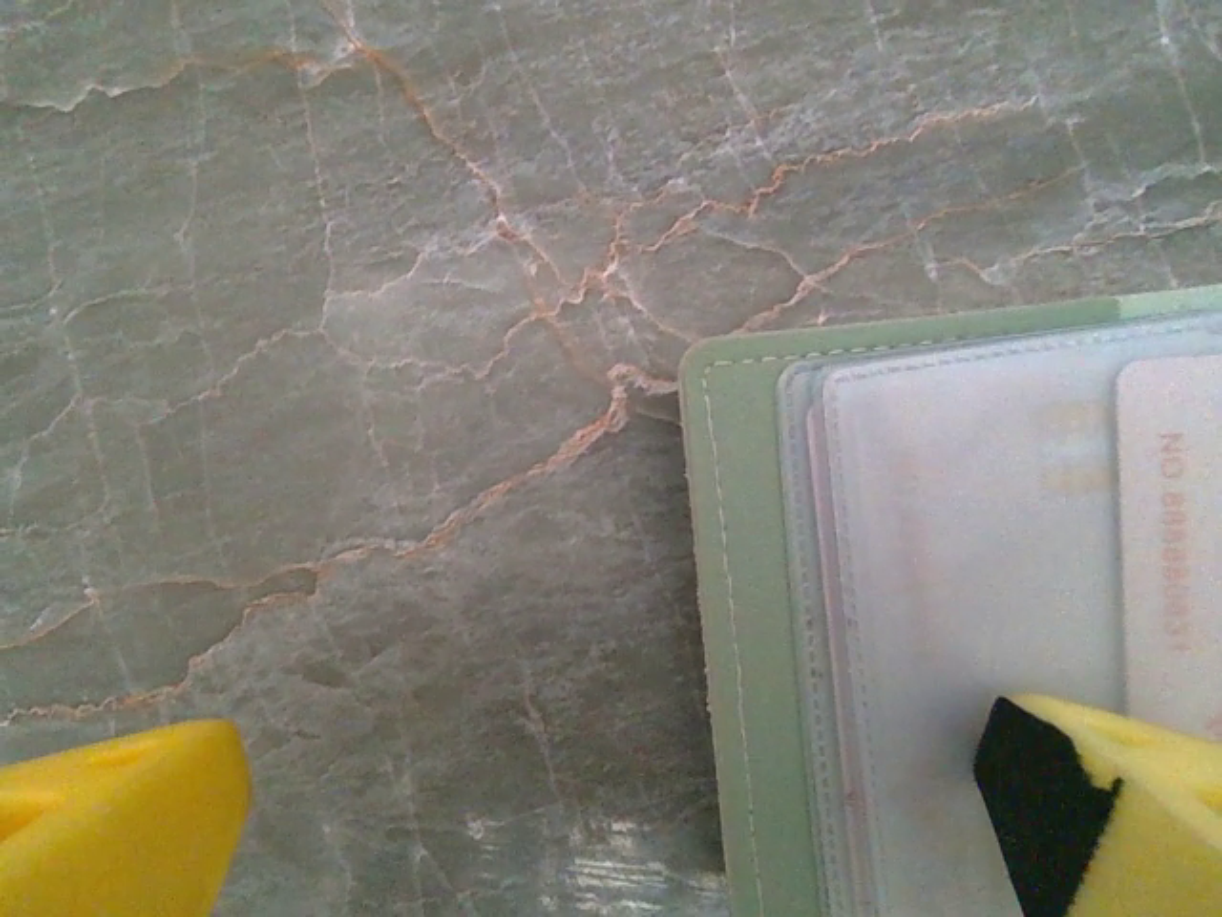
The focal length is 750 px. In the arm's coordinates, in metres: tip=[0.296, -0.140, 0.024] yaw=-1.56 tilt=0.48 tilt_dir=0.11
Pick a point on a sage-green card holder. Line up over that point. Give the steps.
Sage-green card holder: at (736, 612)
Where the gripper would land: (617, 702)
Gap right in the image ≈ 0.017 m
Gap up in the image ≈ 0.013 m
Image right, in the arm's axes = (cos(yaw), sin(yaw)) = (cos(-1.56), sin(-1.56)) = (0.011, -1.000)
Image up, in the arm's axes = (-sin(yaw), cos(yaw)) = (1.000, 0.011)
Move = gap right × image right + gap up × image up = 0.017 × (0.011, -1.000) + 0.013 × (1.000, 0.011) = (0.013, -0.017) m
Target = tip + move = (0.296, -0.140) + (0.013, -0.017) = (0.309, -0.157) m
Distance to move = √(0.013² + (-0.017)²) = 0.021 m
Lined up to begin with (within 0.02 m)? 0.021 ≥ 0.02, so no
